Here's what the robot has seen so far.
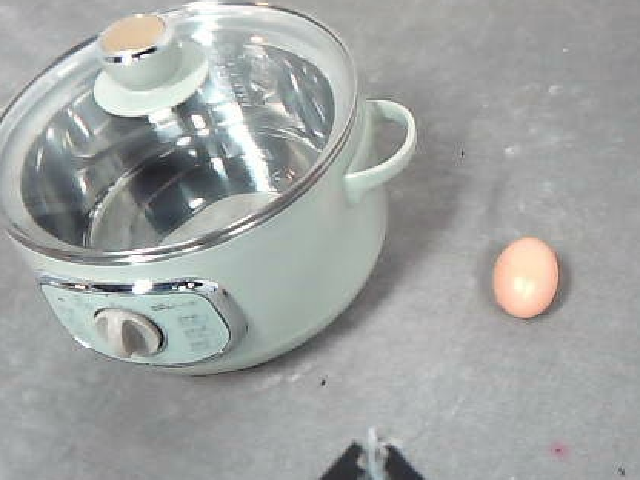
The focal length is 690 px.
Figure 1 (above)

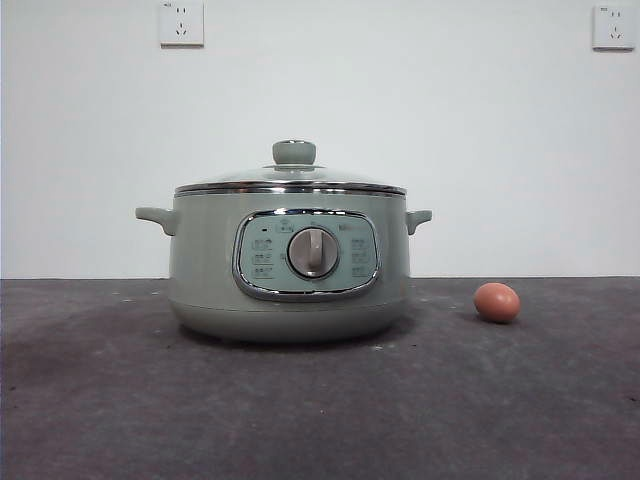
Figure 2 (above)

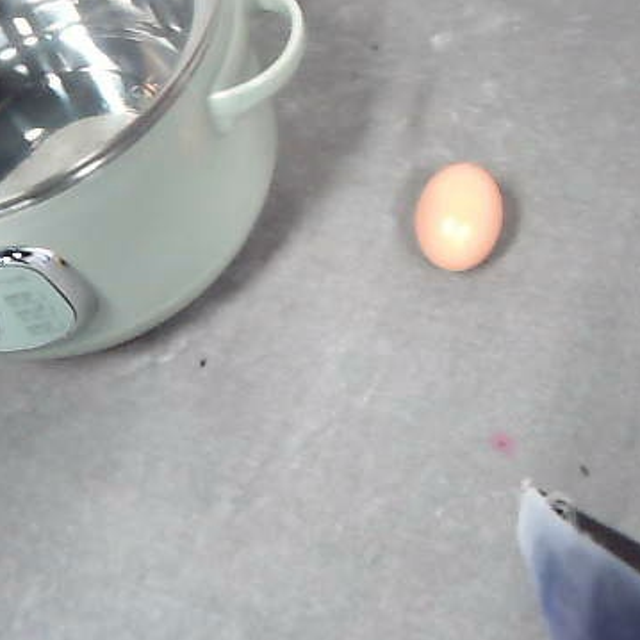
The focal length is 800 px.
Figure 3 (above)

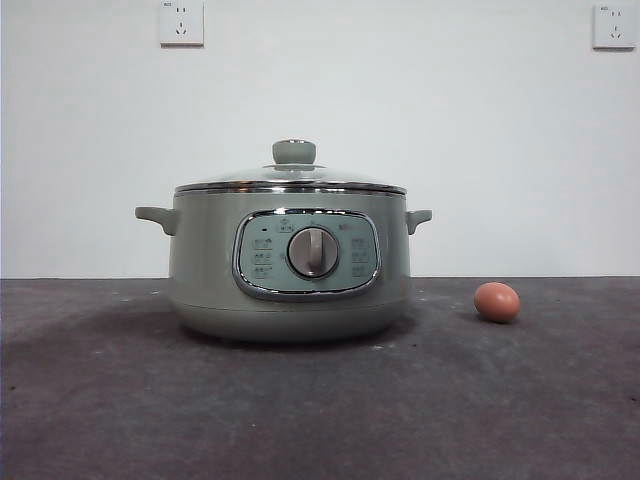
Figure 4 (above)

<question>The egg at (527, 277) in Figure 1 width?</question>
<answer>4.4 cm</answer>
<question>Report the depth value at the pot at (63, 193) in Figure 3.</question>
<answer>32.7 cm</answer>
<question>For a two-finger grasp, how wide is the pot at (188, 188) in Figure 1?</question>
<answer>22.3 cm</answer>
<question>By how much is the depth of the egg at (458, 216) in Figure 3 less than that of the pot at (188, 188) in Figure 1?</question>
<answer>13.9 cm</answer>
